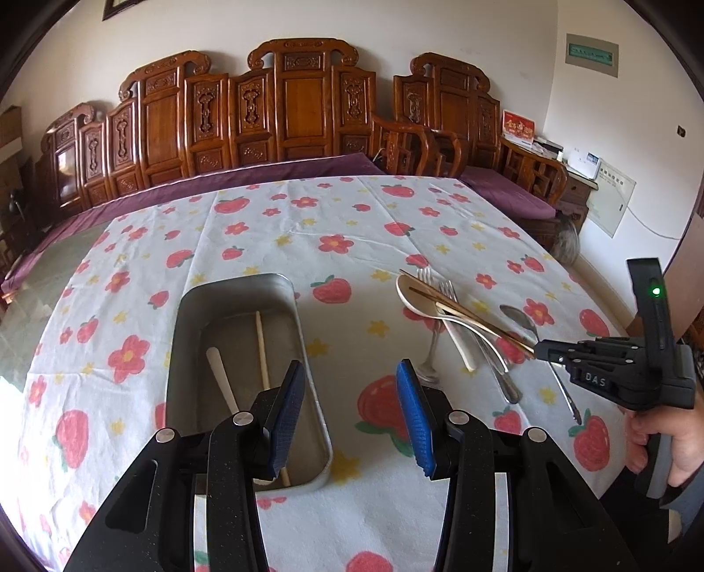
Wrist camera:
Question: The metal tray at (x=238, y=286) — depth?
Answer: 0.272m

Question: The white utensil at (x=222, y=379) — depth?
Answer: 0.231m

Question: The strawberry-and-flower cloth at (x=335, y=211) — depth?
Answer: 0.495m

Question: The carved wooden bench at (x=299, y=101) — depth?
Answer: 0.982m

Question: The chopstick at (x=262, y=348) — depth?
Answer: 0.267m

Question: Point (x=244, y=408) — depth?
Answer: 0.219m

